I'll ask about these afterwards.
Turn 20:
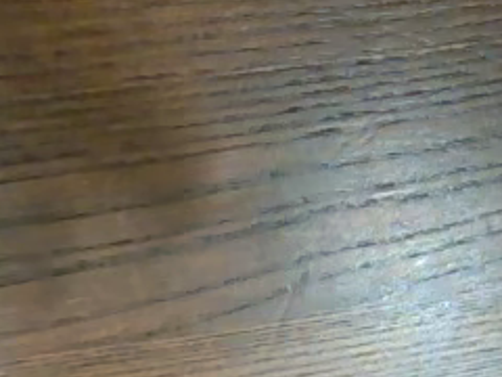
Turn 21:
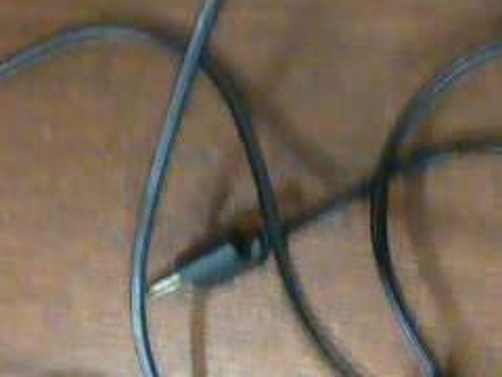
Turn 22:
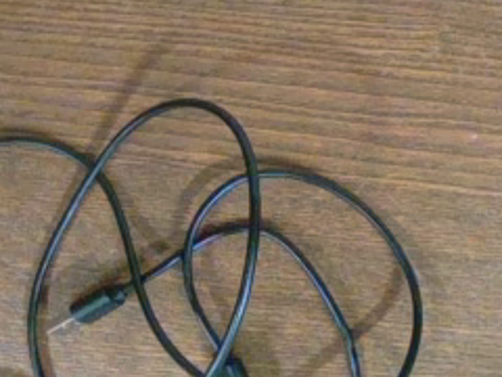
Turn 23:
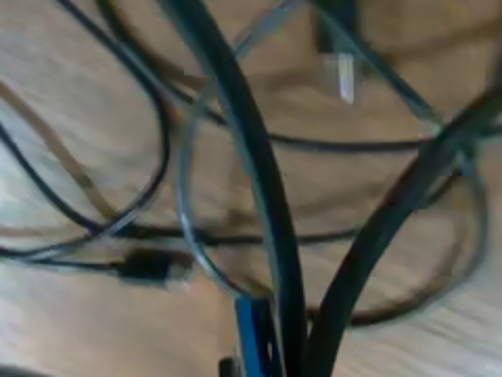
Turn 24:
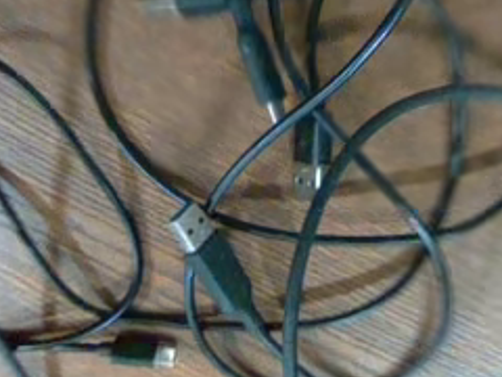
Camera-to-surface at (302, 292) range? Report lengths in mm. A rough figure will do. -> Approximately 243 mm.
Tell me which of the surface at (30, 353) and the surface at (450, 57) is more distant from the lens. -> The surface at (30, 353).
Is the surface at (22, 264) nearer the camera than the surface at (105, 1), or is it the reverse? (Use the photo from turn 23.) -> The surface at (105, 1).
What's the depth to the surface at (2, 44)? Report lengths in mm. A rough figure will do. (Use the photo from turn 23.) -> Approximately 216 mm.
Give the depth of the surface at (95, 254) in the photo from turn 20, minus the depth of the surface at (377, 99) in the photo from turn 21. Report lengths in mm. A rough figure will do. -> -47 mm.
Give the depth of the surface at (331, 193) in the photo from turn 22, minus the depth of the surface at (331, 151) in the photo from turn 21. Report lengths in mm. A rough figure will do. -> 108 mm.
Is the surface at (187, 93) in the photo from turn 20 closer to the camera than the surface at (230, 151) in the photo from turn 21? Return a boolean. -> True
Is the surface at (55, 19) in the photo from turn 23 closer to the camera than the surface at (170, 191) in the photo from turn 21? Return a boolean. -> False
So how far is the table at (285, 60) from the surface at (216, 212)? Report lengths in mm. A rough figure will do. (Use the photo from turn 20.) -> Approximately 26 mm.
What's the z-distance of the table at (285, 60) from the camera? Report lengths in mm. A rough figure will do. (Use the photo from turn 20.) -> Approximately 96 mm.
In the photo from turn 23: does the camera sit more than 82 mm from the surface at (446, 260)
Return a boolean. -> True
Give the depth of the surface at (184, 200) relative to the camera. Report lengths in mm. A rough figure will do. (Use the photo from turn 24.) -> Approximately 240 mm.
